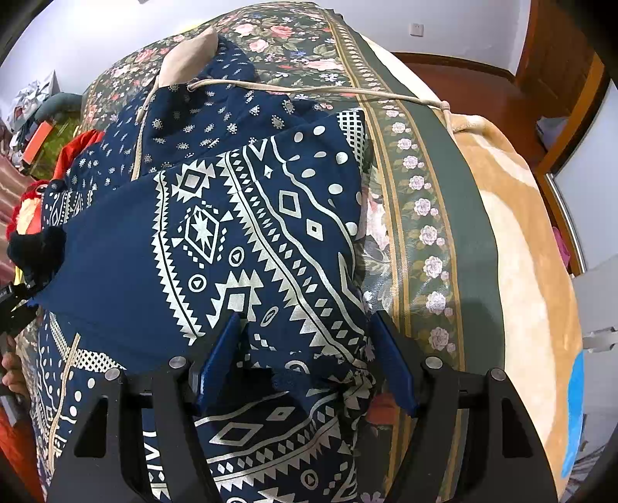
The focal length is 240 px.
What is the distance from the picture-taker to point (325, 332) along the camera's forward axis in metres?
0.097

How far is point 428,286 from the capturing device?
0.108m

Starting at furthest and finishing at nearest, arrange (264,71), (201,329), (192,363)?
(264,71), (201,329), (192,363)

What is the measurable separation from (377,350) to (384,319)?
0.049ft

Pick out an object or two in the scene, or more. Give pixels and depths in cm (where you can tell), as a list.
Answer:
- orange blanket (522, 271)
- beige hood (189, 54)
- garment (251, 217): 13.3 cm

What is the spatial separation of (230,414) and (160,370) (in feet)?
0.173

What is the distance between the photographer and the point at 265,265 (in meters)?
0.117

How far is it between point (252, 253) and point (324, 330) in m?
0.054

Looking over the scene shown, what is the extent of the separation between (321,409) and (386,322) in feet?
0.157

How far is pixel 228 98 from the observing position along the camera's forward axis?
0.595 ft

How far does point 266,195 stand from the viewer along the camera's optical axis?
13.7 centimetres

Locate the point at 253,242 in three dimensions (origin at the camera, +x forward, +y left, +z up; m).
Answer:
(0.125, 0.025, 0.007)

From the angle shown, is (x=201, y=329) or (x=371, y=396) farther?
(x=201, y=329)

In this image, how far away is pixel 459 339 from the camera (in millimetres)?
93

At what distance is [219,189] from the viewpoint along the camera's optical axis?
0.485 ft

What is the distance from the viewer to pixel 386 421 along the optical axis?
91mm

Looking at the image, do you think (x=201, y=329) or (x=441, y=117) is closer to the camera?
(x=201, y=329)

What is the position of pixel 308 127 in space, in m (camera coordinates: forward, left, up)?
(0.141, -0.005, 0.085)
